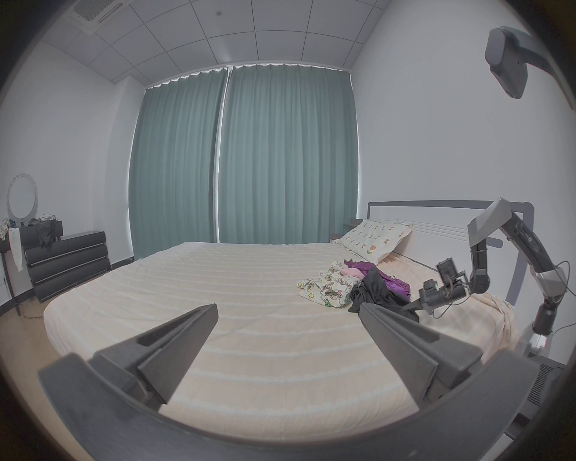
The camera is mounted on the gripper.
Prompt: Camera distance of the point at <341, 261> in meters? Round it. Just the number.
Response: 1.1

Prompt: Camera distance of the point at <170, 207> in meters? Round it. Just the number.
Response: 1.8

Prompt: Camera distance of the point at <357, 189> in meters? Round it. Just the number.
Response: 1.9

Prompt: Camera distance of the point at <261, 146> in meters? Round it. Just the number.
Response: 1.8

Prompt: Camera distance of the point at <148, 239> in meters? Round it. Just the number.
Response: 1.8

Prompt: Camera distance of the point at <199, 280> in meters? Round it. Just the number.
Response: 0.7

Prompt: Tell me how far into the scene the point at <212, 299> sits, measured from the camera. Answer in meters. Round it. Just the number.
Response: 0.6

Prompt: How far would I have to move to get from the point at <148, 239> to the point at <357, 189> in a straight line in meters? Round it. Just the number.
Response: 3.0

